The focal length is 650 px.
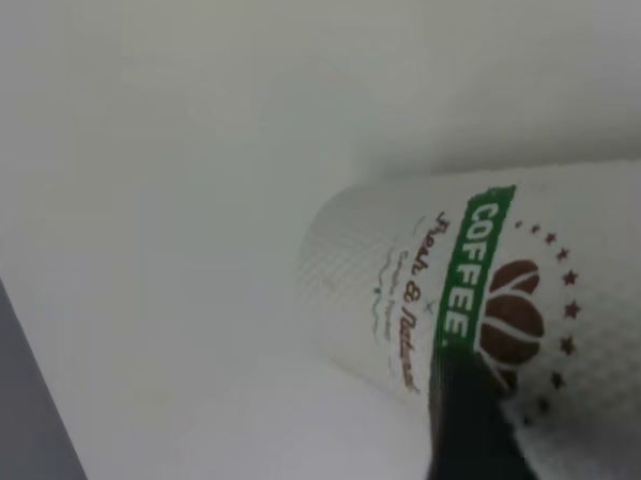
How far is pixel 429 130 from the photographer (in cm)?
22.1

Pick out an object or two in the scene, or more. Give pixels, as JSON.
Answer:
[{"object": "green COFFEE banner", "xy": [464, 278]}]

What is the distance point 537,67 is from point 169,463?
315 mm

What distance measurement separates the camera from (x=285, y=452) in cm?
32.0

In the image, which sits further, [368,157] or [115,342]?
[115,342]

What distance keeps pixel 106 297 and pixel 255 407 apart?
0.125m

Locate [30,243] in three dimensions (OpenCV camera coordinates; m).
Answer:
(-0.190, 0.002, 0.435)

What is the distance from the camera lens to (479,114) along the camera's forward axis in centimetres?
20.8

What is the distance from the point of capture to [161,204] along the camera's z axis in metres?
0.330

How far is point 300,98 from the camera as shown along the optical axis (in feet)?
0.831

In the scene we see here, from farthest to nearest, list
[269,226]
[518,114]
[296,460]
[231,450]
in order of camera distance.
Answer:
[231,450], [296,460], [269,226], [518,114]

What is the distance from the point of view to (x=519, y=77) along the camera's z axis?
0.645ft

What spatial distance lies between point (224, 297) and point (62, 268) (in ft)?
0.495

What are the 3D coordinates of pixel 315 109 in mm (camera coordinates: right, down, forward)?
(-2, -50, 250)

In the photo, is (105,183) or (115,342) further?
(115,342)

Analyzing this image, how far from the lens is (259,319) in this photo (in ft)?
1.003

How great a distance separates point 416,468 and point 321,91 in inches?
6.11

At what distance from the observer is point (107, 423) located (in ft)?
1.427
